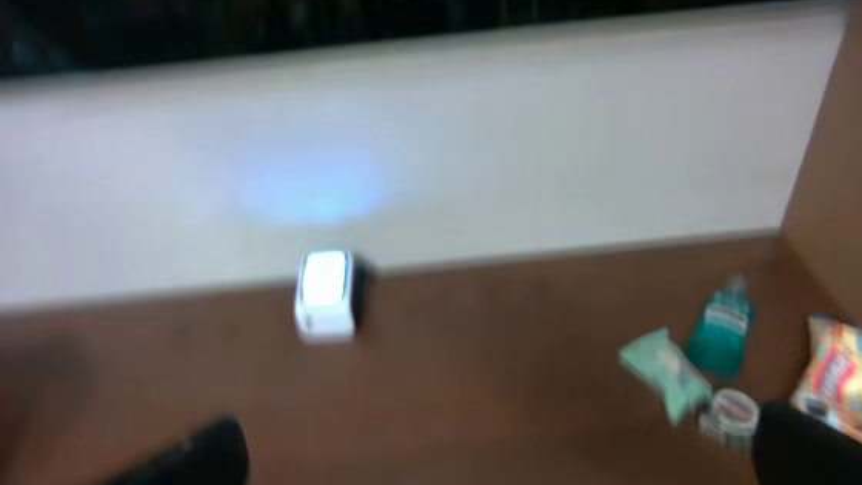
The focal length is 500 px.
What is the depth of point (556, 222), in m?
0.879
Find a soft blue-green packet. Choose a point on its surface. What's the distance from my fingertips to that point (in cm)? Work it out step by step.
Where the fingertips would meet: pixel (486, 450), depth ~ 9.5 cm
Soft blue-green packet: pixel (651, 356), depth ~ 71.0 cm
Ahead = object depth - fingertip depth = 71.0 - 9.5 = 61.5 cm
Right of the fingertips ~ 23.3 cm
Down from the fingertips ~ 9.2 cm
Total distance = sqrt(ahead**2 + right**2 + down**2) = sqrt(61.5**2 + 23.3**2 + 9.2**2) = 66.4 cm
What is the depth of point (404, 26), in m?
0.678
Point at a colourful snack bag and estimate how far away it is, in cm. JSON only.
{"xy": [847, 393], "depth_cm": 63.0}
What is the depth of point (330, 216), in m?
0.832
